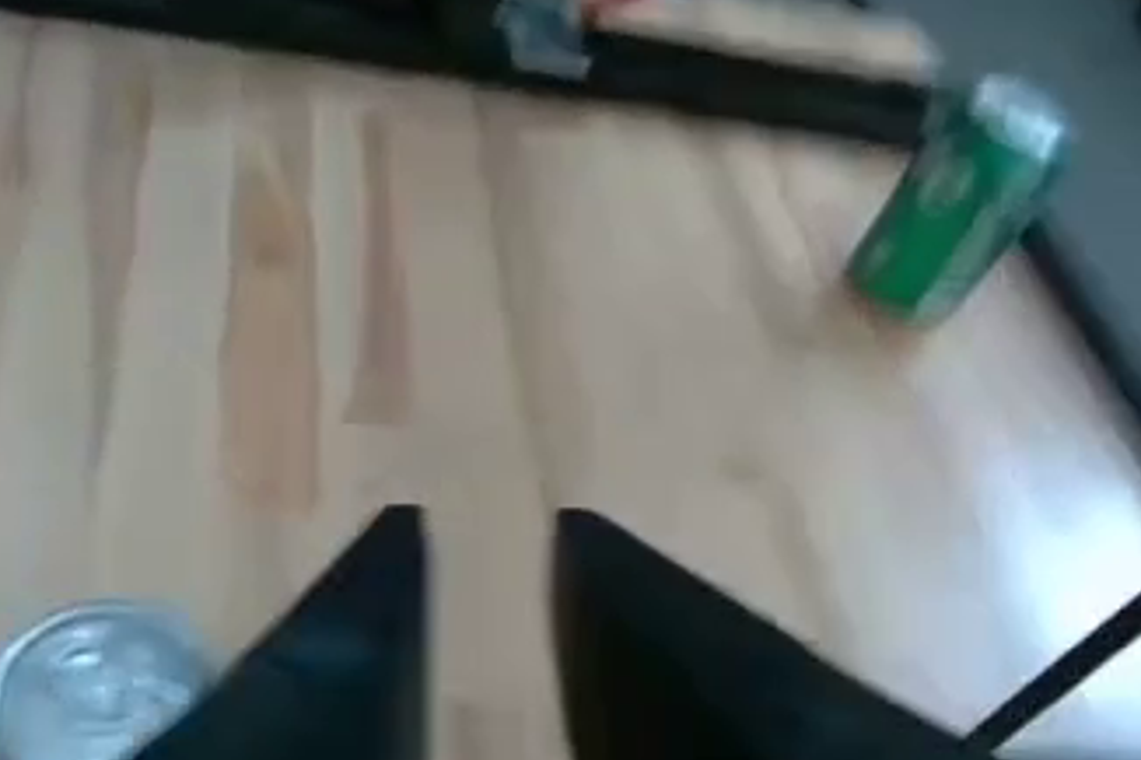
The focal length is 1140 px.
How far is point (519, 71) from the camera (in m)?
0.696
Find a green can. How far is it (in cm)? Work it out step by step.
Pixel: (985, 169)
Endpoints: (894, 310), (1035, 88)
Apparent size = sqrt((1035 - 894)**2 + (310 - 88)**2) = 263 px
Real size ~ 13.0 cm
Distance = focal length * real size / apparent size = 1140 * 13.0 / 263 = 56.3 cm
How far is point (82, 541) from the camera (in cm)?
41.7
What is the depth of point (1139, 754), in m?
0.459
